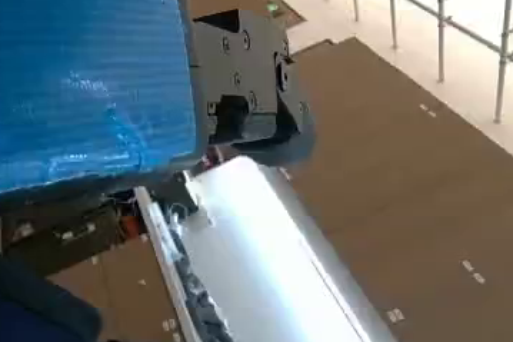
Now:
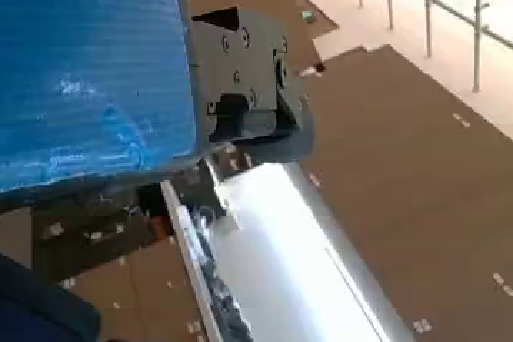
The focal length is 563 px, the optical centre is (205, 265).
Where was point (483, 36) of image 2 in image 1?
[447, 27]
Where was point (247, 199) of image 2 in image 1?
[219, 195]
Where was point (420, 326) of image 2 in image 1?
[393, 316]
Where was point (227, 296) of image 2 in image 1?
[202, 293]
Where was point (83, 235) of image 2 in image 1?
[54, 235]
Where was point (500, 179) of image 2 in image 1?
[468, 168]
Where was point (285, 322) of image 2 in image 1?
[260, 316]
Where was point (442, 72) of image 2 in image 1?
[407, 63]
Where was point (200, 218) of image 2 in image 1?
[173, 215]
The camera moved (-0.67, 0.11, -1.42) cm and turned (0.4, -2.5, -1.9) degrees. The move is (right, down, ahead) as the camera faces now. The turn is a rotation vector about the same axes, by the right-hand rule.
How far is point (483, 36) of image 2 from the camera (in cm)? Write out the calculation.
Same point in image 1: (447, 27)
Lens distortion: small
With the camera's turn undone = (447, 27) rotated by (-0.4, 2.5, 1.9) degrees = (484, 36)
Parallax in x = 484 - 483 = 1 px, too small to triangulate
Depth by eye ~ 336.6 cm
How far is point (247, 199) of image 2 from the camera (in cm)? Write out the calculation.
Same point in image 1: (219, 195)
Lens distortion: small
With the camera's turn undone = (219, 195) rotated by (-0.4, 2.5, 1.9) degrees = (246, 200)
Parallax in x = 246 - 247 = -1 px, too small to triangulate
Depth by eye ~ 317.6 cm
